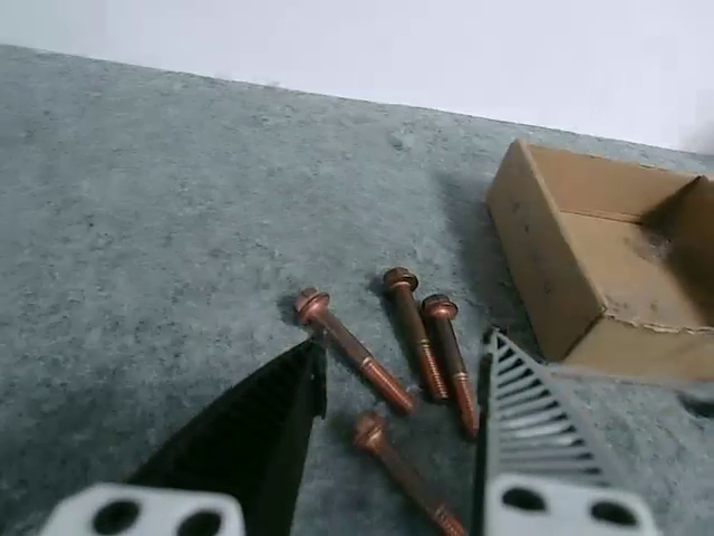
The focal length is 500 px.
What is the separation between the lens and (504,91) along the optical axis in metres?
0.486

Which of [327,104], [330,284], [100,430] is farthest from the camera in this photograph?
[327,104]

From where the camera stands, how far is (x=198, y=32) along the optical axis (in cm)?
42.1

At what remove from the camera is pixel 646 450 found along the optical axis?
241 mm

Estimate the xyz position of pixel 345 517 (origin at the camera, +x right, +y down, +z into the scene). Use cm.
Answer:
(-0.5, 9.3, 19.0)

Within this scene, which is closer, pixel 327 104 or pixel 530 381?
pixel 530 381

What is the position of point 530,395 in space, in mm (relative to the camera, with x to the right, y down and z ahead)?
(35, 26, 103)

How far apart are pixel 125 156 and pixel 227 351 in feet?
0.594

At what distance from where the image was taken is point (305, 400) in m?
0.114

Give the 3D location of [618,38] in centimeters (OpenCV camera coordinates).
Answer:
(23.9, -21.1, 46.2)

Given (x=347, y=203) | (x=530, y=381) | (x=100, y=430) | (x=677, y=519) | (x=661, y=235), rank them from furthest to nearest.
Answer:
(x=661, y=235), (x=347, y=203), (x=677, y=519), (x=100, y=430), (x=530, y=381)

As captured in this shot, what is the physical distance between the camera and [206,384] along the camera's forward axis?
21.7cm

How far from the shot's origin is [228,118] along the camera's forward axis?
0.400m

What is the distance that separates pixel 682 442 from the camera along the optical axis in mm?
249

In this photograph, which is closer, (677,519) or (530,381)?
(530,381)

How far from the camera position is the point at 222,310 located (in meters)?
0.250

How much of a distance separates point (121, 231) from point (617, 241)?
33.8cm

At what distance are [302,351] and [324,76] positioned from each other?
38.7 centimetres

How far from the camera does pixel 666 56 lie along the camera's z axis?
1.570 feet

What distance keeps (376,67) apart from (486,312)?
27.1 centimetres

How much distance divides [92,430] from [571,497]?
0.180m

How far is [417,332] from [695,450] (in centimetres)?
14.8

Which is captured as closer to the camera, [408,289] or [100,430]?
[100,430]
